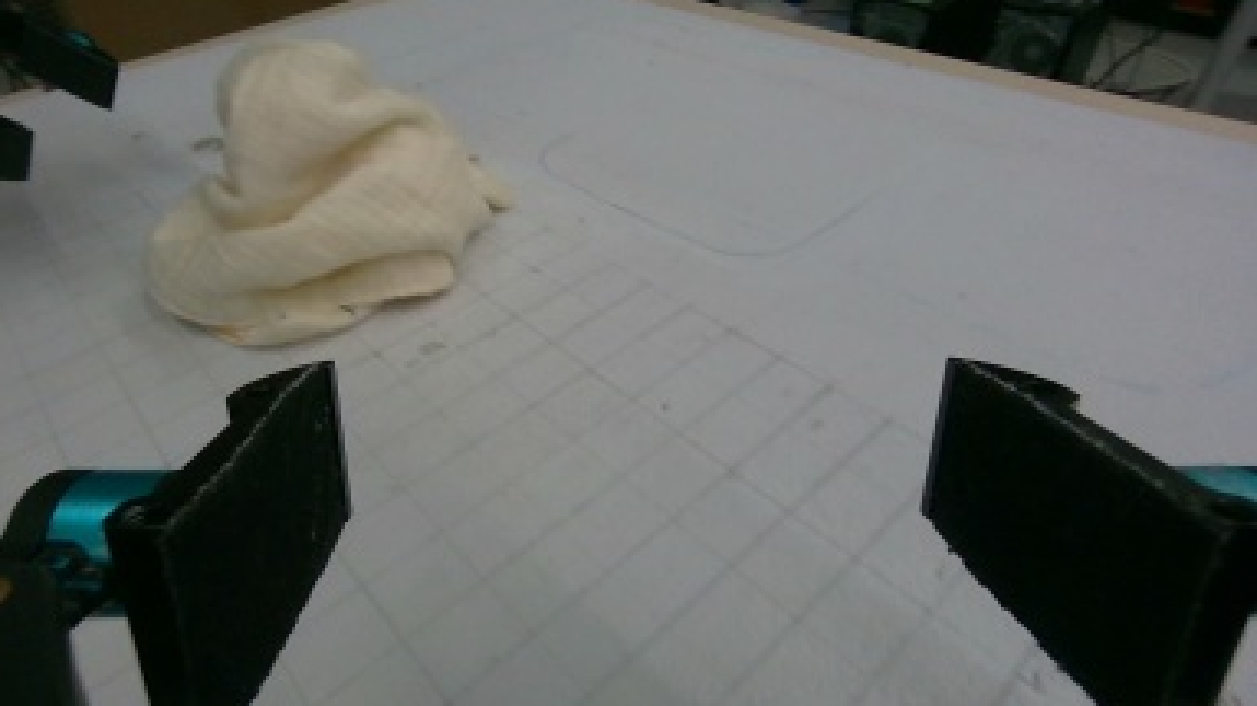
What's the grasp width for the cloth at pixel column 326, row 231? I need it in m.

0.085 m

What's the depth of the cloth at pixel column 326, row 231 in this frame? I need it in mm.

241 mm

